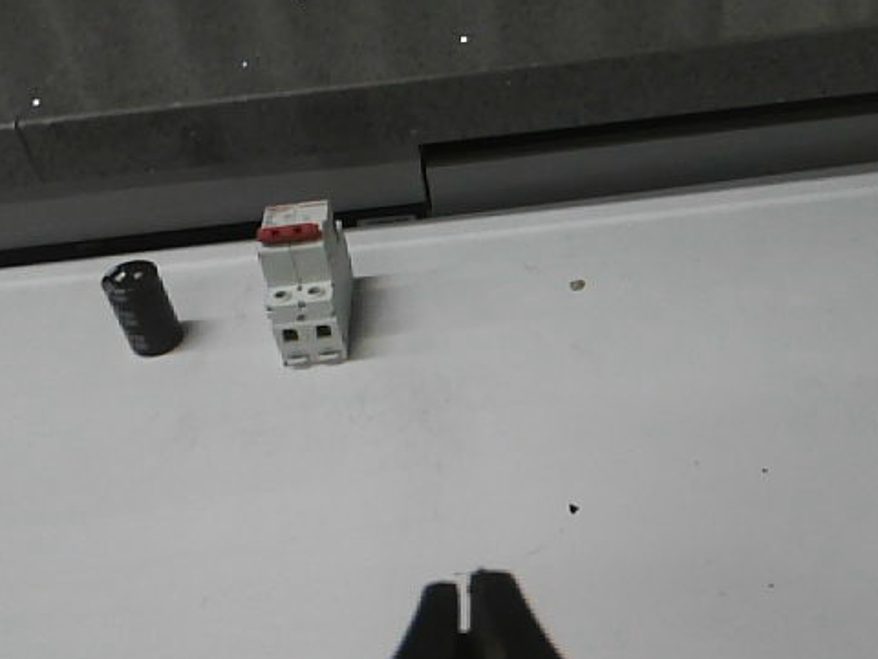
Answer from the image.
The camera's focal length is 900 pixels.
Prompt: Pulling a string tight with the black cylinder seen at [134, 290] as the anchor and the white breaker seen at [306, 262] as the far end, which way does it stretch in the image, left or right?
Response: right

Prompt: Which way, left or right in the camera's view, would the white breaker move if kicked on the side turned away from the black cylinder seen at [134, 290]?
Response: left

